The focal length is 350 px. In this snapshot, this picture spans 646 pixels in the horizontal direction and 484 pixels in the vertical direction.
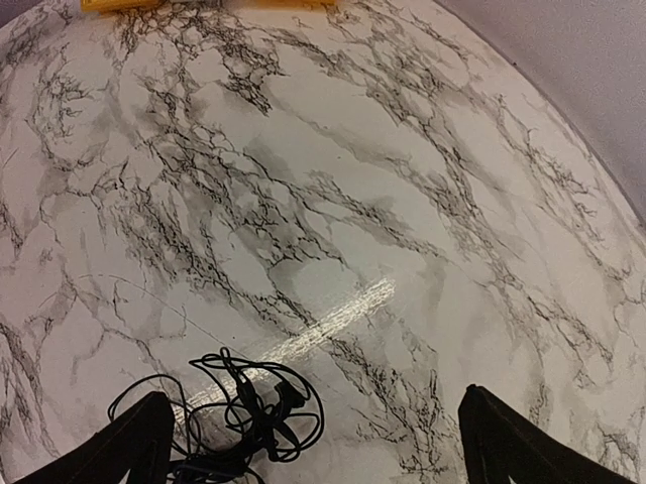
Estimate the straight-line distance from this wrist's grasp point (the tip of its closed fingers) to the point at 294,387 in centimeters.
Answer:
13.6

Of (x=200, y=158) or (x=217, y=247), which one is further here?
(x=200, y=158)

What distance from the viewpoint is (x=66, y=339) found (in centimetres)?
21.7

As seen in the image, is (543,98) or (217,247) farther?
(543,98)

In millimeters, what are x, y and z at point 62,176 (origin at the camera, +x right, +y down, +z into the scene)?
(-240, -59, 268)

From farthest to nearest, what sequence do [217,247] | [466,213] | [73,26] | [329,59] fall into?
[73,26] → [329,59] → [466,213] → [217,247]

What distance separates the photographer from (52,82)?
0.315 m

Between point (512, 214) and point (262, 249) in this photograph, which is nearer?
point (262, 249)

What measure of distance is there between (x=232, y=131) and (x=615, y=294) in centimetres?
40.6

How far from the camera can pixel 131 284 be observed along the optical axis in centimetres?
23.8

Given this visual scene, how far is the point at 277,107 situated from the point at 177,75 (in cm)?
12.1

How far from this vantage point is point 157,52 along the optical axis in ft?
1.084

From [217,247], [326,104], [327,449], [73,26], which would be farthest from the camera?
[73,26]

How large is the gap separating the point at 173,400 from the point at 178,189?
0.164m

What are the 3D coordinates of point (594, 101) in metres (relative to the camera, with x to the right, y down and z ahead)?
(0.344, -0.170, 0.309)

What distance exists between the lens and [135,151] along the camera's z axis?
0.280 meters

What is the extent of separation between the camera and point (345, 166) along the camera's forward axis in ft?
0.932

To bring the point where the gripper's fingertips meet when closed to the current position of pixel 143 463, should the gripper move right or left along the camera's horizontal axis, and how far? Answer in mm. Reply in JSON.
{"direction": "left", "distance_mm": 50}

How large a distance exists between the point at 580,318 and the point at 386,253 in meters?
0.198

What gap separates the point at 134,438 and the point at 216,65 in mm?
349

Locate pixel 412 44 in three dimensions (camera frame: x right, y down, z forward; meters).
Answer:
(0.115, -0.229, 0.355)

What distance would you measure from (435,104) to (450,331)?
8.69 inches

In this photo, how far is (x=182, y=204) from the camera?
264 millimetres

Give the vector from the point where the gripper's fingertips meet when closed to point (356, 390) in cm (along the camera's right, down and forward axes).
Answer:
(2.8, 5.1, 12.8)

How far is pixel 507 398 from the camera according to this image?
0.727 ft

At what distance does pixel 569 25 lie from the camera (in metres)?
0.280

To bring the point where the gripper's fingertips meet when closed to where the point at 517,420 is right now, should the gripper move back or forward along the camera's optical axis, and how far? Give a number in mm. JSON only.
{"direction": "back", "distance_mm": 25}
